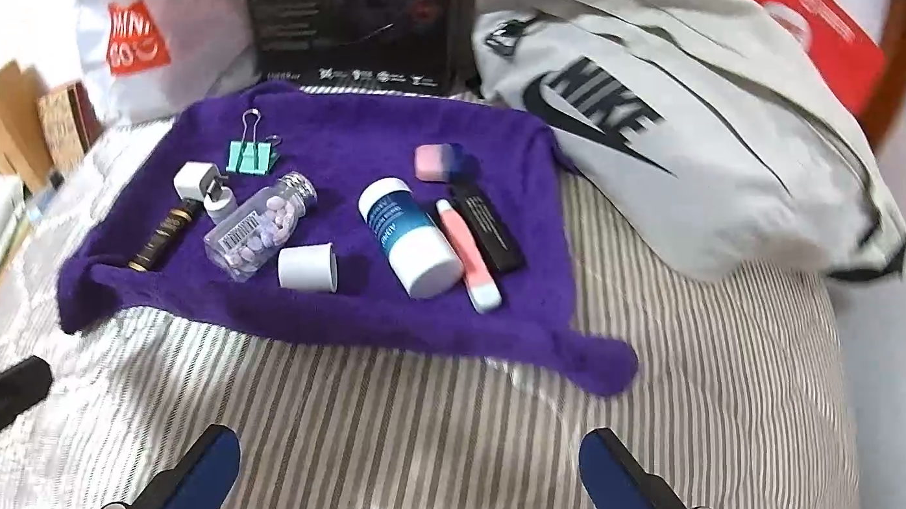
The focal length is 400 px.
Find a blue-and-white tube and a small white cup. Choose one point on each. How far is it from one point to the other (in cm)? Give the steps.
Blue-and-white tube: at (409, 237), depth ≈ 22.2 cm
Small white cup: at (308, 266), depth ≈ 22.4 cm
Offset in the image plane ≈ 6.0 cm
Depth offset = 22.4 − 22.2 = 0.2 cm
Straight-line distance = √(offset in the image plane² + depth offset²) = √(6.0² + 0.2²) = 6.0 cm
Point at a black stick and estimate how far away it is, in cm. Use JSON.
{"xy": [490, 227], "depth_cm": 25.7}
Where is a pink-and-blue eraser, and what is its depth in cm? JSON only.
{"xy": [438, 161], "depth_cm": 28.2}
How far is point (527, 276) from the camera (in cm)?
24.7
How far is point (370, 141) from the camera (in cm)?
31.8
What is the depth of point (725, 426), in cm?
20.2
